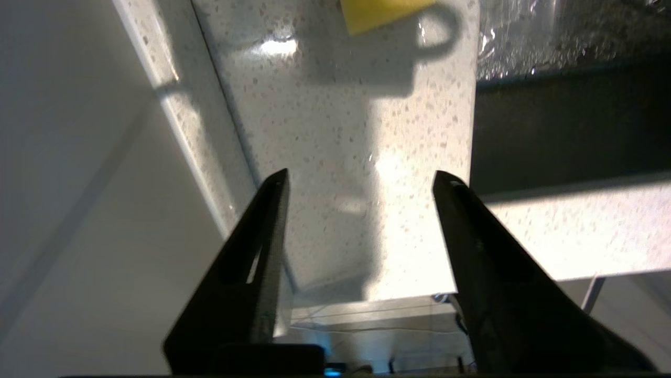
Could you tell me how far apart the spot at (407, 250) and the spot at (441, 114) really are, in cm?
12.0 centimeters
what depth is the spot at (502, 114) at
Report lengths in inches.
13.9 inches
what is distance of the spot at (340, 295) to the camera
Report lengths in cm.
31.9 centimeters
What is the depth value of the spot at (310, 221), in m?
0.267 meters
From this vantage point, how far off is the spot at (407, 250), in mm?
286 millimeters
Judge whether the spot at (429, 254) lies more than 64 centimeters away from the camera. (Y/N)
N
